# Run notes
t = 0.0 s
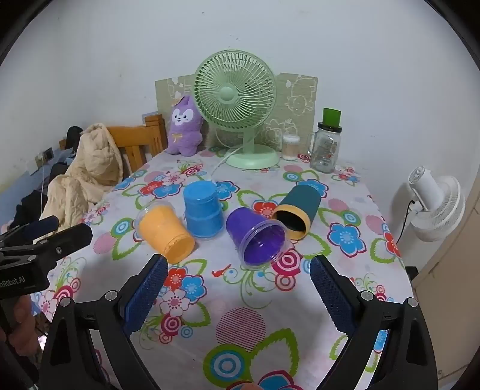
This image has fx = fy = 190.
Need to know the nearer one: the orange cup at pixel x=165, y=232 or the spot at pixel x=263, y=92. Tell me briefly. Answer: The orange cup at pixel x=165, y=232 is nearer the lens.
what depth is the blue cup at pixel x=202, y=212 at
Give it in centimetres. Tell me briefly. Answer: 27.3 centimeters from the camera.
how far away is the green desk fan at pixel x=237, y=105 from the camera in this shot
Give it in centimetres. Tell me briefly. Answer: About 38.1 centimeters.
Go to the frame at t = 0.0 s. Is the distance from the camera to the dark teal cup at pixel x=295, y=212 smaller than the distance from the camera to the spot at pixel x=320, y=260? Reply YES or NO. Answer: NO.
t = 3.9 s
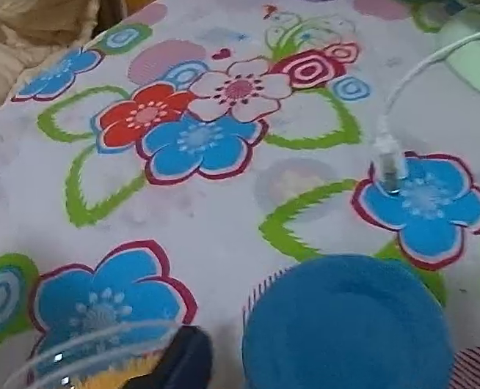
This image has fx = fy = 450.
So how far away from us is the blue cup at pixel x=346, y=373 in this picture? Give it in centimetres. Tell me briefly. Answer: The depth is 9.7 centimeters.
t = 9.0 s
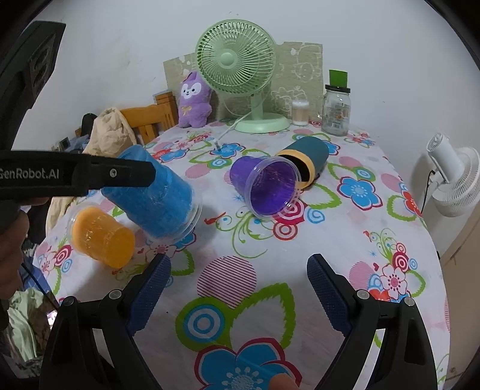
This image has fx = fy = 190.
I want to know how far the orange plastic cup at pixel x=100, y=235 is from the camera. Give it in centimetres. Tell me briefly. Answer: Depth: 16.1 centimeters.
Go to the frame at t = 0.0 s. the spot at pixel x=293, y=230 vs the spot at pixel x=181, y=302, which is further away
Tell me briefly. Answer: The spot at pixel x=293, y=230 is more distant.
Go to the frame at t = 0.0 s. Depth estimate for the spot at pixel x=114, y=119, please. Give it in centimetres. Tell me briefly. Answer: The spot at pixel x=114, y=119 sits about 67.9 centimeters away.
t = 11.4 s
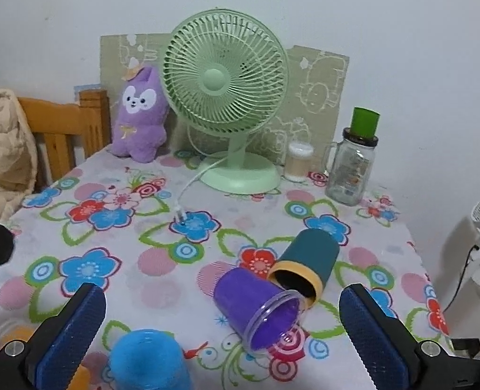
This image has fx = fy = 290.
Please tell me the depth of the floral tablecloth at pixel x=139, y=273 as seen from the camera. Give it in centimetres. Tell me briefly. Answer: Maybe 34.3 centimeters.
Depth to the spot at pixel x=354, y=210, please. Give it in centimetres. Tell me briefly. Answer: Estimated at 54.2 centimeters.
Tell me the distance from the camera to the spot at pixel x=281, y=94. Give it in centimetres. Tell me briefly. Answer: Somewhere near 42.7 centimeters.
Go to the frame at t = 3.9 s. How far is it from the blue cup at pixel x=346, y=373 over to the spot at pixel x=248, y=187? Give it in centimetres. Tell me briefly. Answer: The distance is about 15.8 centimeters.
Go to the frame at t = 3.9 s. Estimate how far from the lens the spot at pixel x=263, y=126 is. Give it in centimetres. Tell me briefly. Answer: Maybe 28.1 centimeters.
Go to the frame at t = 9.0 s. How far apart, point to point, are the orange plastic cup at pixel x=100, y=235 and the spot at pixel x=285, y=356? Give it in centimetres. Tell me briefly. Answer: I get 21.7 centimeters.
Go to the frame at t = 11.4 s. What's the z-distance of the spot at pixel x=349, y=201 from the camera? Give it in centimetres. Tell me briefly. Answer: That's 54.7 centimeters.
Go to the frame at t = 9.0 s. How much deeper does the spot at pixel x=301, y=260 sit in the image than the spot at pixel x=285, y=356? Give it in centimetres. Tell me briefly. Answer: 7.0 centimeters.
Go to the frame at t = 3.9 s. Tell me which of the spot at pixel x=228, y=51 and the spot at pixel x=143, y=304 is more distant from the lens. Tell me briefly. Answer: It's the spot at pixel x=228, y=51.
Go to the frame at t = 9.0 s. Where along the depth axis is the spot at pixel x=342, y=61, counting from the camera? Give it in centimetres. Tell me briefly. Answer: Depth: 38.3 centimeters.
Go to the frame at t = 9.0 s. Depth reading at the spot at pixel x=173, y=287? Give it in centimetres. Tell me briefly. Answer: It's about 16.9 centimeters away.
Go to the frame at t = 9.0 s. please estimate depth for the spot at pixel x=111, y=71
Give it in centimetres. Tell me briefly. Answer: 58.3 centimeters from the camera.
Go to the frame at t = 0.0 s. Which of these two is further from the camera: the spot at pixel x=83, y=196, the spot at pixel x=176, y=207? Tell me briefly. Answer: Probably the spot at pixel x=83, y=196.
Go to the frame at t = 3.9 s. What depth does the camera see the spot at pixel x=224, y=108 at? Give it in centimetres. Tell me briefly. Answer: Roughly 29.6 centimeters from the viewpoint.
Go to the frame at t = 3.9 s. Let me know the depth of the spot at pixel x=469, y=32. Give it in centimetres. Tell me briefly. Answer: It's roughly 31.0 centimeters from the lens.
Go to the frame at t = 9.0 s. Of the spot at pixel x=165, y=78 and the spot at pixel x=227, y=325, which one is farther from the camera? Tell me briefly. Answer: The spot at pixel x=165, y=78 sits farther back.
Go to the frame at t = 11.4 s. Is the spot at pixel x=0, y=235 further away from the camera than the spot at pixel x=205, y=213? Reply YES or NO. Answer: NO.
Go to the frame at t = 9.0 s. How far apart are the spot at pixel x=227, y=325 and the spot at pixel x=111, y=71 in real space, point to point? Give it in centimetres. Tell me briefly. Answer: Best guess: 111.1 centimeters.
